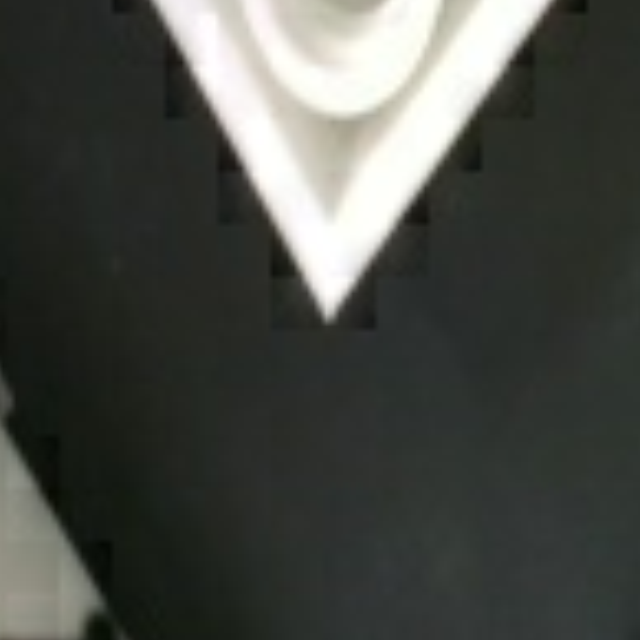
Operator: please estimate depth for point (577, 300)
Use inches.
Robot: About 8 inches.
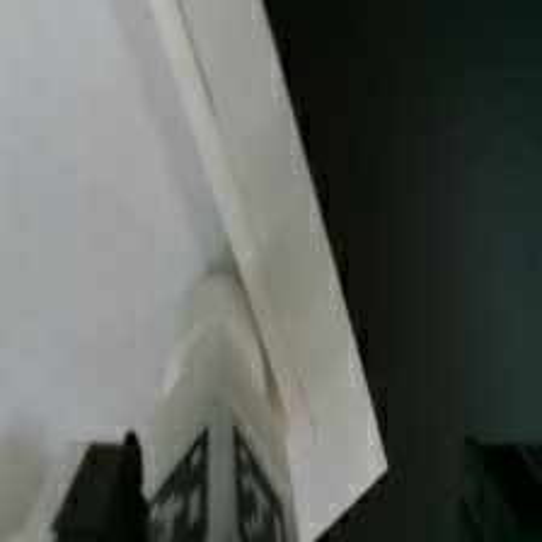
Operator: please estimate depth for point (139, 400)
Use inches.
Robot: About 6 inches.
